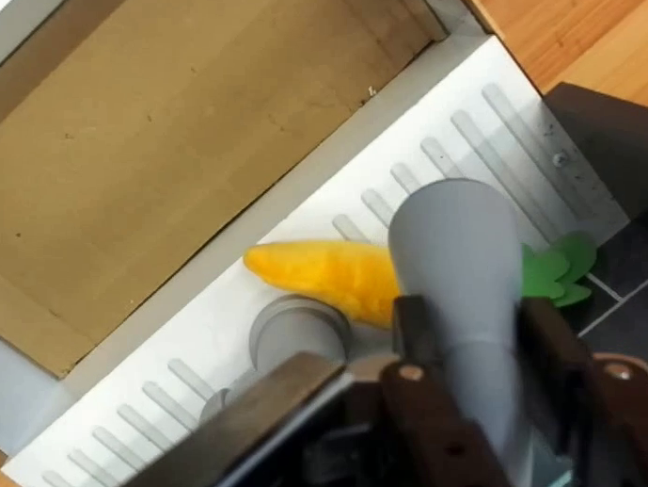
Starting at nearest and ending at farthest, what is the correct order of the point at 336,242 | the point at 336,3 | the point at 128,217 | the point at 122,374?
the point at 336,242 < the point at 122,374 < the point at 336,3 < the point at 128,217

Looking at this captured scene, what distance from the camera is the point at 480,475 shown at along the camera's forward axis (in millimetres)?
90

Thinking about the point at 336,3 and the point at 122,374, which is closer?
the point at 122,374

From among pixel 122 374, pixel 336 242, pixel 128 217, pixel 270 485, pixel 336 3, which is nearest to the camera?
pixel 270 485

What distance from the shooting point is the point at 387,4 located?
39.7 cm

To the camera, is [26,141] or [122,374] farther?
[26,141]

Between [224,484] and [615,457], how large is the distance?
0.204ft

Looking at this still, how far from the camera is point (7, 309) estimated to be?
0.438 metres

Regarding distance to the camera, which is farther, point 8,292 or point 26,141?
point 8,292

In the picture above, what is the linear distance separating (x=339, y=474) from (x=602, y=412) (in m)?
0.047

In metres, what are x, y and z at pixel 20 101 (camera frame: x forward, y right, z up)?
(0.396, -0.167, 0.078)

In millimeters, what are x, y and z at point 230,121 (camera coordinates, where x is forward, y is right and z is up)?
(414, -54, 72)

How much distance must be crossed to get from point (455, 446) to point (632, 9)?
275 millimetres

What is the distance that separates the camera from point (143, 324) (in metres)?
0.387

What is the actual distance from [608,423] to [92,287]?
377mm

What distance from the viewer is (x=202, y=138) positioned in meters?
0.415

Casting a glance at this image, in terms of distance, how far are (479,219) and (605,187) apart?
0.174m

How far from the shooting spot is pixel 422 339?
140 mm

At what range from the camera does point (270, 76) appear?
1.337 ft

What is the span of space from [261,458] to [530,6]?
265 millimetres

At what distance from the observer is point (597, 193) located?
327mm

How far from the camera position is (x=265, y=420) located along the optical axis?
0.360 feet

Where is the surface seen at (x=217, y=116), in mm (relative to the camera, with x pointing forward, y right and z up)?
(411, -62, 74)
